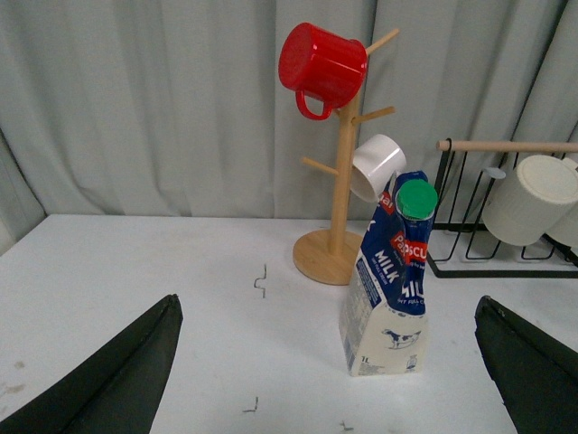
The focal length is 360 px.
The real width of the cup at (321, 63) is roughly 9.0cm.
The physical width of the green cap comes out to 3.0cm.
